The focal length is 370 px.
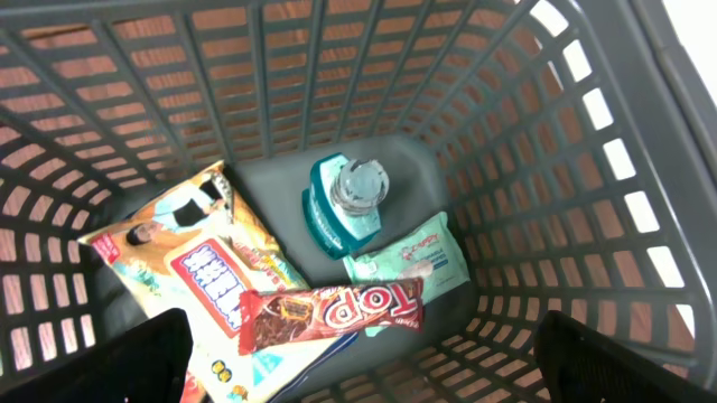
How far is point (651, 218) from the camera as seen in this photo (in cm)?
21.7

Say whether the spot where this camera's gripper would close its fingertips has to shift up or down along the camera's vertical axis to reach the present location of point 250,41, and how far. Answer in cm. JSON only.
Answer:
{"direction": "up", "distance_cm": 12.6}

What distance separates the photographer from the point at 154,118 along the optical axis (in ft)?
0.818

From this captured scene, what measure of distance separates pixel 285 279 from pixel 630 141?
283 millimetres

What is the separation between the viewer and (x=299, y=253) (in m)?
0.374

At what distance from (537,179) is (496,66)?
3.78 inches

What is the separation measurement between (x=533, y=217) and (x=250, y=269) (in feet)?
0.818

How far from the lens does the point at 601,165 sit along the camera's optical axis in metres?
0.238

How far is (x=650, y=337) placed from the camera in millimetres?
224

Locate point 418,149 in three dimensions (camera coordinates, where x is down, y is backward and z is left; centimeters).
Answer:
(-6.1, -42.2, -6.7)

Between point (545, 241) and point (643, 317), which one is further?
point (545, 241)

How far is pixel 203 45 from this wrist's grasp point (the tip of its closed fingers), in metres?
0.182

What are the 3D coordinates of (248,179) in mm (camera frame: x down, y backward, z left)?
(-23, -373, 115)

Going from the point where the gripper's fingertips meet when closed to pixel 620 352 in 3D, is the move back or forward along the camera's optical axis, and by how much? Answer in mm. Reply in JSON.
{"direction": "back", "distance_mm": 25}

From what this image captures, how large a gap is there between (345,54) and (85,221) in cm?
27.0

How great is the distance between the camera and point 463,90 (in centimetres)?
32.8

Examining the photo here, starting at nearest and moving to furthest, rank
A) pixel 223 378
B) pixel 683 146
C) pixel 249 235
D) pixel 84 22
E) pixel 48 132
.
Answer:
pixel 84 22
pixel 683 146
pixel 48 132
pixel 223 378
pixel 249 235

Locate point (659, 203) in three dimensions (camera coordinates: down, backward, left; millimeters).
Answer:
(1, -211, -175)

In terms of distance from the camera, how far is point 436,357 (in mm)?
338

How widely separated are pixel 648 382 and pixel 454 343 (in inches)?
12.55

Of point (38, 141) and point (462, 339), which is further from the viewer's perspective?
point (462, 339)

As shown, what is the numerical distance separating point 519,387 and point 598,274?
98 mm

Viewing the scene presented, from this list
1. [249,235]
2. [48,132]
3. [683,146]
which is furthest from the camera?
[249,235]

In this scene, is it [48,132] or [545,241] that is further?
[545,241]

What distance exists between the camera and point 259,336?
299 mm

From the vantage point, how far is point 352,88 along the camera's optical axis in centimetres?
29.7

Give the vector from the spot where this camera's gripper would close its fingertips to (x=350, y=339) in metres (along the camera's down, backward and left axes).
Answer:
(0.098, -0.251, 0.009)
